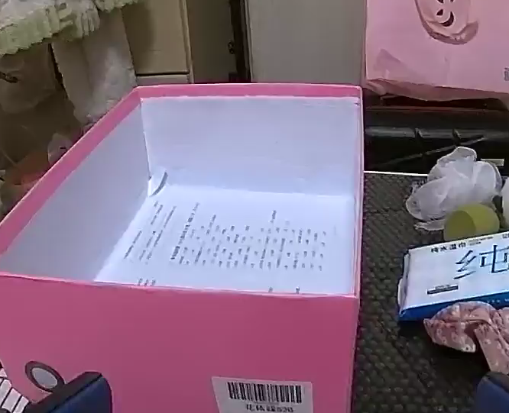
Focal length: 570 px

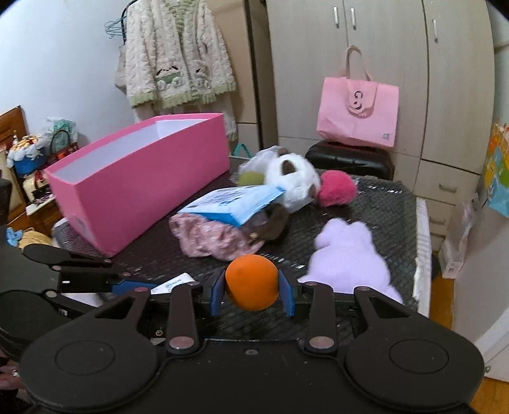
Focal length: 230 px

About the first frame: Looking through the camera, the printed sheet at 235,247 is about 18 inches away.
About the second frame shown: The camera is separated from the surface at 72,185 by 8 inches.
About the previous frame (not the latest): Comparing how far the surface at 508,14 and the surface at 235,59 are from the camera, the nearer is the surface at 508,14.
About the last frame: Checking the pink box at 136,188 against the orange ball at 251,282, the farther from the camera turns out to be the pink box.
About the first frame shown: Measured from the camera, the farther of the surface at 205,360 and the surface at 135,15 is the surface at 135,15.
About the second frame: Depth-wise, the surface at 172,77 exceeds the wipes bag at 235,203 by 24 inches.
